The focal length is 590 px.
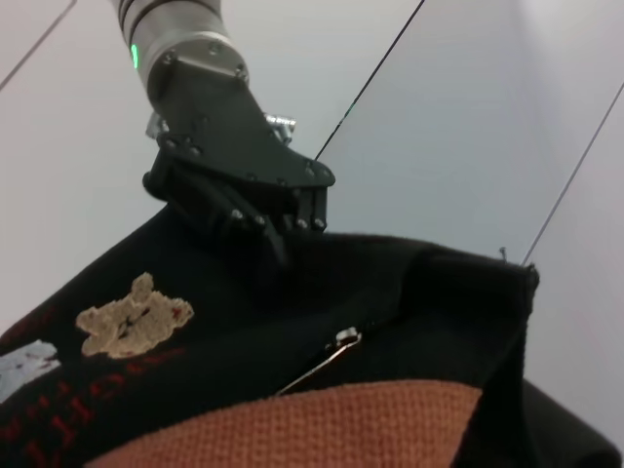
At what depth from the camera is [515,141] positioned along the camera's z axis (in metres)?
0.752

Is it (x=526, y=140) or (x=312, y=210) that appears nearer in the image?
(x=312, y=210)

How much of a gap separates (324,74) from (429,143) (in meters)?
0.217

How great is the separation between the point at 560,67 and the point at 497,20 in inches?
6.13

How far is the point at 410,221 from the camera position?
788mm

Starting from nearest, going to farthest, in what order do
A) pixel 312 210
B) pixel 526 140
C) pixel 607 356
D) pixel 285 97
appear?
pixel 312 210 → pixel 607 356 → pixel 526 140 → pixel 285 97

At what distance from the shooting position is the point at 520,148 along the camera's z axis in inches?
29.19

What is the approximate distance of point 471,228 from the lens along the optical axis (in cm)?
72.7

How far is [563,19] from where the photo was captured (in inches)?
31.28

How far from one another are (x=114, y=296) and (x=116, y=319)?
0.035 ft

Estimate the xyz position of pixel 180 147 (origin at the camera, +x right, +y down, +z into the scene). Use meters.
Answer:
(-0.060, -0.038, 0.258)

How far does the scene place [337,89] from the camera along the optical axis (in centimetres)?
96.1

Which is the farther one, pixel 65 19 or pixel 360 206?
pixel 360 206

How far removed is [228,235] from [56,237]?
58.2 centimetres

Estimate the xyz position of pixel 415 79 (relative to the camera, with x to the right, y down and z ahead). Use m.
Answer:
(0.151, -0.242, 0.920)

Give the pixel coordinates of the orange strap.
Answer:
[293, 424]

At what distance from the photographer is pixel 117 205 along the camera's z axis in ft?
2.575

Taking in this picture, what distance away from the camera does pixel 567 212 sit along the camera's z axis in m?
0.677
